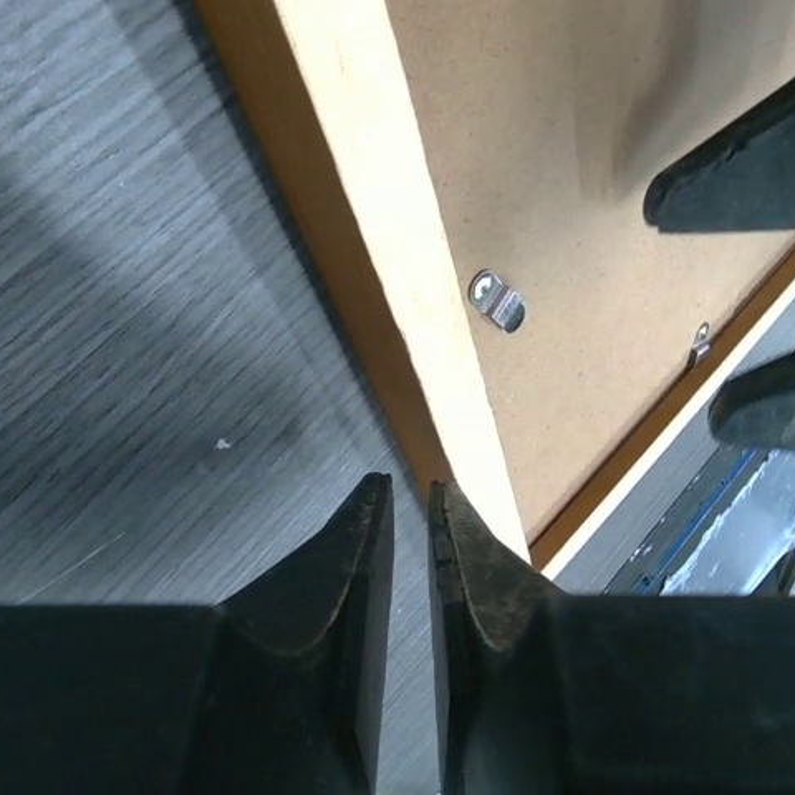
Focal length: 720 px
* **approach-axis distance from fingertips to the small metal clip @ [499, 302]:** 0.04 metres
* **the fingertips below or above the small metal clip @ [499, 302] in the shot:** below
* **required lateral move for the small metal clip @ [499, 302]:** right
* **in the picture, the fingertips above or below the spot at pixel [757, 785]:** above
